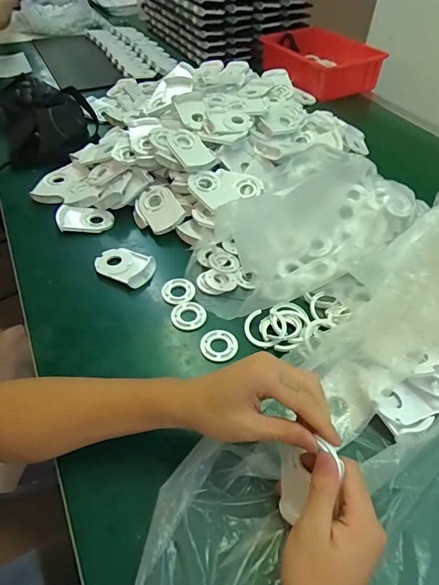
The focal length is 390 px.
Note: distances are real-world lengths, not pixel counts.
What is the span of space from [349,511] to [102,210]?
1.778 feet

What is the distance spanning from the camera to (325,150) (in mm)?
666

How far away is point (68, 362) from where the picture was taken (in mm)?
457

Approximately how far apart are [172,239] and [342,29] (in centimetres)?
120.9

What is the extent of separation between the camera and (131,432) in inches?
13.85

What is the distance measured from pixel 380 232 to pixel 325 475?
0.379 meters

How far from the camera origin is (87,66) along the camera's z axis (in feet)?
3.876

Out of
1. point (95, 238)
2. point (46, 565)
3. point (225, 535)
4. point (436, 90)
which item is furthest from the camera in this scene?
point (436, 90)

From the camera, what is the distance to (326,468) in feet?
0.966

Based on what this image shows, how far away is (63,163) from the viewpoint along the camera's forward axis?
73.6cm

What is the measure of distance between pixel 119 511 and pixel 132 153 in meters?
0.535

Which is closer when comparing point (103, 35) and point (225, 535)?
point (225, 535)

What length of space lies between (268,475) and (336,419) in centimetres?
8.9

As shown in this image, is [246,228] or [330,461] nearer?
[330,461]

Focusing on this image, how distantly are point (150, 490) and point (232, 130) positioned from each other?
1.844 feet

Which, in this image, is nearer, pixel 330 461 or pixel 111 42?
pixel 330 461

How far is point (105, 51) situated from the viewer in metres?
1.199

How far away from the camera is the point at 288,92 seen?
84.7cm

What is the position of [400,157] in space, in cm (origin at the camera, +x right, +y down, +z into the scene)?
(54.9, -40.9, 118.4)

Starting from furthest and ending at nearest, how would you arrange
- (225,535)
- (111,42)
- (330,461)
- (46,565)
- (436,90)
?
(436,90), (111,42), (46,565), (225,535), (330,461)

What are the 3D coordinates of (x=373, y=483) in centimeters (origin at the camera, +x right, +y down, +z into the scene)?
(13.9, 17.2, 35.3)

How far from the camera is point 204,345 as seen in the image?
47.0 cm

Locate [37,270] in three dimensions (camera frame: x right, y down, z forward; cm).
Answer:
(-25.8, -3.1, 55.2)
